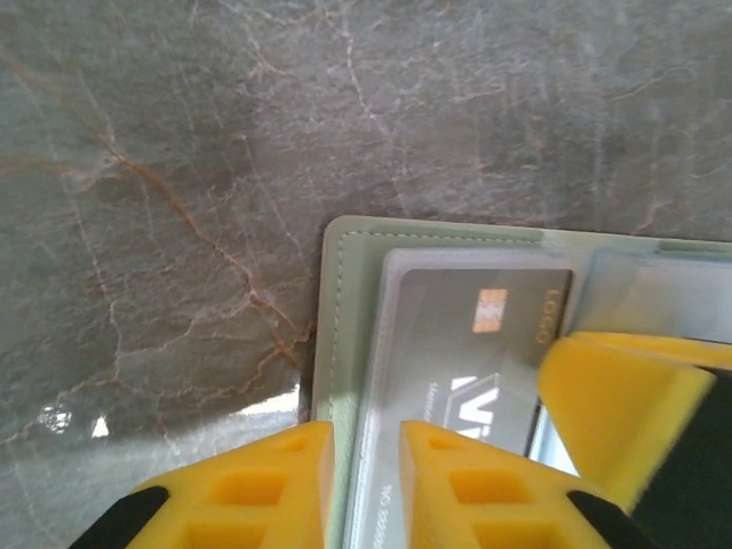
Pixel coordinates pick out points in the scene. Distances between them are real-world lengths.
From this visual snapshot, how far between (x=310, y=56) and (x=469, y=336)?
0.235 feet

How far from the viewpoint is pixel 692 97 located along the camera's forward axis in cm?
12.4

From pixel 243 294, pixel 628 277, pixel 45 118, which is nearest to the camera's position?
pixel 45 118

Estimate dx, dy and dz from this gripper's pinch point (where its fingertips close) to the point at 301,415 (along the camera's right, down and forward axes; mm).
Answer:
(-15, -1, 14)

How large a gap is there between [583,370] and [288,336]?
0.224 ft

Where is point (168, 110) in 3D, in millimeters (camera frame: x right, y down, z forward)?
(-34, -29, 80)

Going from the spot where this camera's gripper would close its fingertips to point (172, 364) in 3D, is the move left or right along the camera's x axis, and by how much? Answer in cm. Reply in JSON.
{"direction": "left", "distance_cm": 4.0}

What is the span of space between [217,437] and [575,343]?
87 millimetres

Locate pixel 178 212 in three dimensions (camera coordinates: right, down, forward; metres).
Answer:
(-0.034, -0.012, 0.085)

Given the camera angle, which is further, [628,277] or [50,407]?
[628,277]

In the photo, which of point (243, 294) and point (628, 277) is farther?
point (628, 277)

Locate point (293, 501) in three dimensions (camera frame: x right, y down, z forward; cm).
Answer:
(-0.9, 3.1, 6.1)

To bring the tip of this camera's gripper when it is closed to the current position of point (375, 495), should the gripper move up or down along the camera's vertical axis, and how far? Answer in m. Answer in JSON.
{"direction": "down", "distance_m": 0.022}

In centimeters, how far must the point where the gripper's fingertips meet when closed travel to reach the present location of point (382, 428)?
1.7

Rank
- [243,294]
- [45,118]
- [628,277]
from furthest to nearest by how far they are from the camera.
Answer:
1. [628,277]
2. [243,294]
3. [45,118]

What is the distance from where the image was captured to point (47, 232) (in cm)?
7.8

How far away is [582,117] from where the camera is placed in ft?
0.37

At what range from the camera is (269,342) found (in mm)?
99

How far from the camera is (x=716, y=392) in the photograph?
78mm

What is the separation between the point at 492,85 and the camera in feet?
0.33

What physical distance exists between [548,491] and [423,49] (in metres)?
0.08

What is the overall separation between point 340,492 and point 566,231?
91mm

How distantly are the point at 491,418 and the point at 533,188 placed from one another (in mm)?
61

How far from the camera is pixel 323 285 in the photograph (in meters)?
0.10

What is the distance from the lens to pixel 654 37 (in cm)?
11.3

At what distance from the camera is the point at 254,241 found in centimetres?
9.2
